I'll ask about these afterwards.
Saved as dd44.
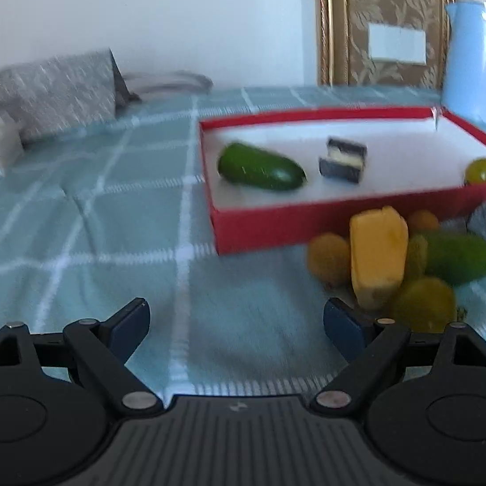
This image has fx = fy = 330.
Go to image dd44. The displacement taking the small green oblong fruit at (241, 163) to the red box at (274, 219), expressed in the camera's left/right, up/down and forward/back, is 0.7 inches to the right, 1.8 inches down and 2.4 inches back.
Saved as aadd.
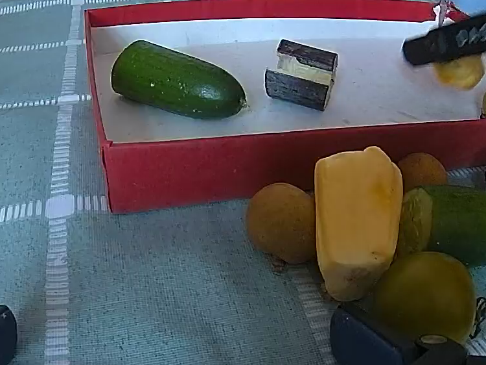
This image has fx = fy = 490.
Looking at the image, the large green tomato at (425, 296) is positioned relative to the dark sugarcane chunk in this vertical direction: down.
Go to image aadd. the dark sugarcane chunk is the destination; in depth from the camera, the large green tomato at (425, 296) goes farther
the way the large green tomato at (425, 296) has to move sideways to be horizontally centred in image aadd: left.
